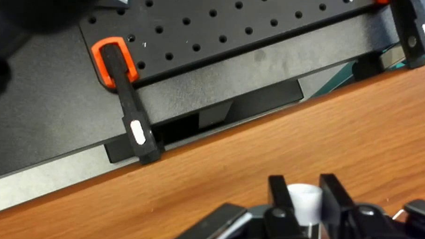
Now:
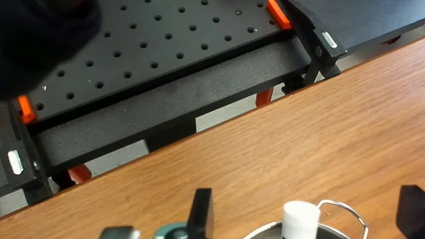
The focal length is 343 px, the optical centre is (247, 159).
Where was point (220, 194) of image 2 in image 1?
[302, 173]
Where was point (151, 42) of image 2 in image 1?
[246, 3]
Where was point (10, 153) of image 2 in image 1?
[133, 123]
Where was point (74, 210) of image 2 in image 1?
[181, 173]
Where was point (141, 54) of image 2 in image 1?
[236, 16]
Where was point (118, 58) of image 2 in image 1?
[214, 18]
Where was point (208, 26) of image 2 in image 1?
out of view
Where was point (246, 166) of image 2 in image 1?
[326, 150]
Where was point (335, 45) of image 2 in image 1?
out of view
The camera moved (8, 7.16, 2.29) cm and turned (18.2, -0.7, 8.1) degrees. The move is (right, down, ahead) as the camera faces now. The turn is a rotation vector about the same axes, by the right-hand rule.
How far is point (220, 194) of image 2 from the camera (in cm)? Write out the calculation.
In image 1: (302, 173)
Lens distortion: small
Without the rotation = (302, 173) rotated by (-18.2, 0.7, -8.1) degrees = (320, 278)
Parallax in x = 320 - 220 = 100 px
Pixels from centre = 320 - 247 = 73 px
Depth = (focal length * move right - pixels from centre * move ahead) / parallax = (343 * 8 - 73 * 2.29) / 100 = (2744 - 167.17) / 100 = 2576.83 / 100 = 25.8 cm
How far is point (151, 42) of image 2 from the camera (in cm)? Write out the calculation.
In image 1: (246, 3)
Lens distortion: small
Without the rotation = (246, 3) rotated by (-18.2, 0.7, -8.1) degrees = (237, 122)
Parallax in x = 237 - 151 = 86 px
Pixels from centre = 237 - 247 = -10 px
Depth = (focal length * move right - pixels from centre * move ahead) / parallax = (343 * 8 - (-10) * 2.29) / 86 = (2744 - (-22.9)) / 86 = 2766.9 / 86 = 32.2 cm
